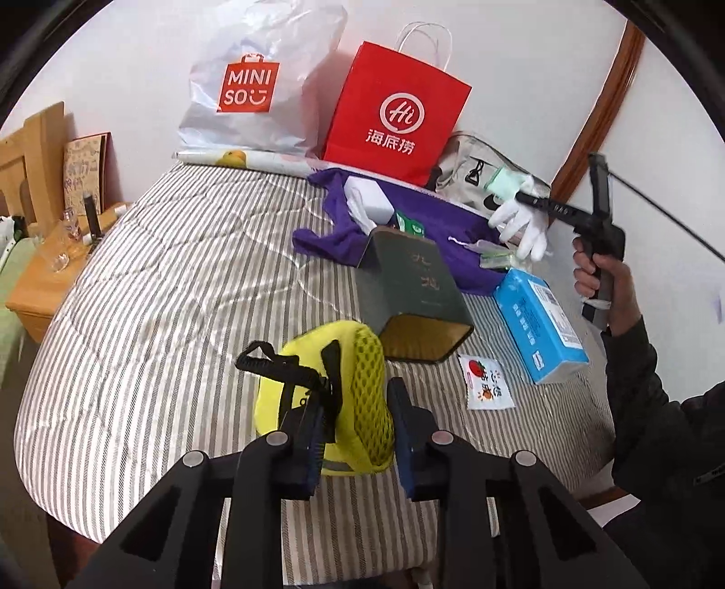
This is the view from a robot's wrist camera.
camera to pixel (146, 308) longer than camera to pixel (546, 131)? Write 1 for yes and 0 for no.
0
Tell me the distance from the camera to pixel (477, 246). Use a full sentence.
Measured from the camera, pixel (477, 246) is 44.1 cm away.
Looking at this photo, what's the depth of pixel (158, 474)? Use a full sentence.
Along the camera's viewing axis, pixel (158, 474) is 12.0 cm out.
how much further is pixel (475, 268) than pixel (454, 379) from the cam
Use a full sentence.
From the viewpoint, pixel (475, 268) is farther than pixel (454, 379) by approximately 8.2 cm.
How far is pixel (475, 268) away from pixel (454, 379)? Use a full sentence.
As the crow flies, pixel (475, 268) to pixel (454, 379) is 15.9 cm.
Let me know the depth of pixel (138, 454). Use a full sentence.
The camera is separated from pixel (138, 454) by 12.1 cm.
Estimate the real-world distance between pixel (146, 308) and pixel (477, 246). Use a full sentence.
Taking depth into account, pixel (146, 308) and pixel (477, 246) are 47.6 cm apart.
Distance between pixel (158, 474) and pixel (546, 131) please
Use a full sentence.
The distance separating pixel (158, 474) and pixel (546, 131) is roughly 100.5 cm.
